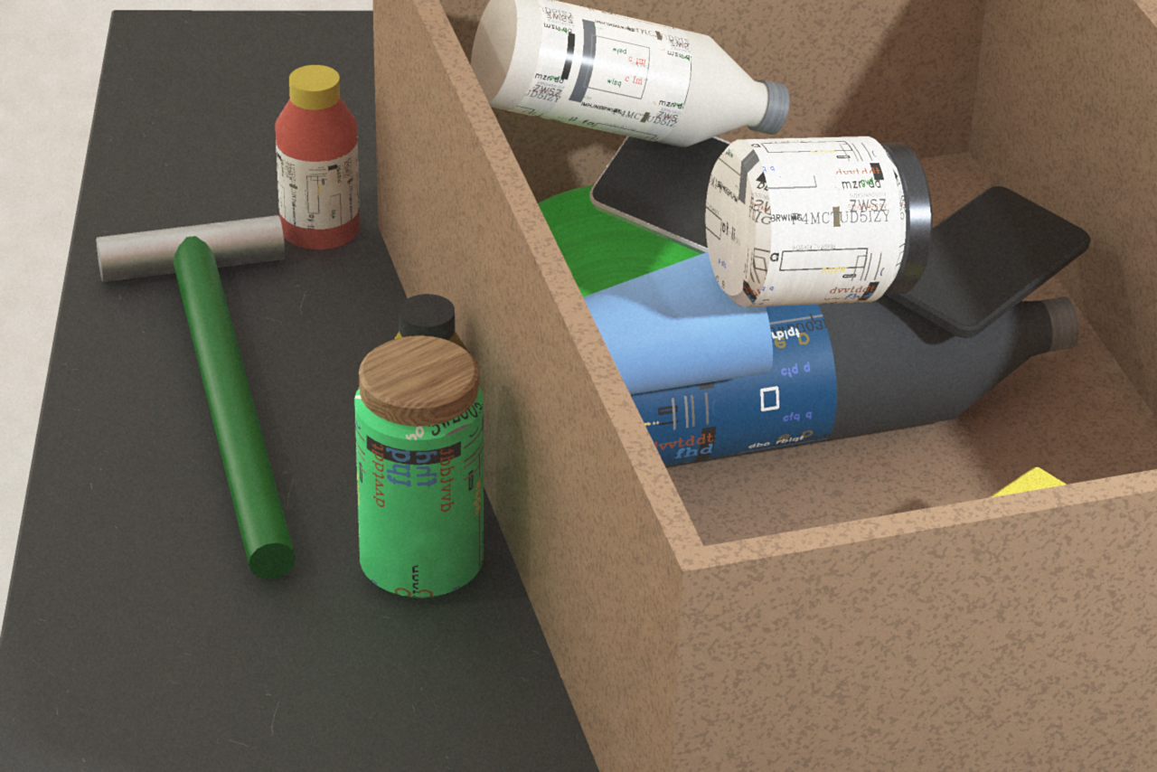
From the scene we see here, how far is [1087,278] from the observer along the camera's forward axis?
1.779m

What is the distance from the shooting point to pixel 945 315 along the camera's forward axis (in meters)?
1.625

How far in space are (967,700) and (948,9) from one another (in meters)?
0.627

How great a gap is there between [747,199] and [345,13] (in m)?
0.639

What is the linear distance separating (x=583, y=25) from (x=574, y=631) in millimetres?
365

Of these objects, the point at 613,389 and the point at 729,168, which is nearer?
the point at 613,389

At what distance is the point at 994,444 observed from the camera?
5.550 ft

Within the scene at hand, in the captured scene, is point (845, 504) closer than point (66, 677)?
No

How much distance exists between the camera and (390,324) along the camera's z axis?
1.776 m

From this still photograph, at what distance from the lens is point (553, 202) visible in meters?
1.804

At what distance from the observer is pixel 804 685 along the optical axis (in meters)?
1.329

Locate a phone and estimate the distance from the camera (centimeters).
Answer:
(991, 260), 167.4 centimeters

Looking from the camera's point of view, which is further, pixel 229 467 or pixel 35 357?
pixel 35 357

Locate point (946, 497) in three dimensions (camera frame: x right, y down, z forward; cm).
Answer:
(20.3, 6.2, 165.3)

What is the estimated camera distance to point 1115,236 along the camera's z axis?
1.730m

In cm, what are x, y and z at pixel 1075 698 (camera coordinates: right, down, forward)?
(22.9, 14.4, 138.4)

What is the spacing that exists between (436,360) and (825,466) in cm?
26.0

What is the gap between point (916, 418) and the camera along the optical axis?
1.668 meters
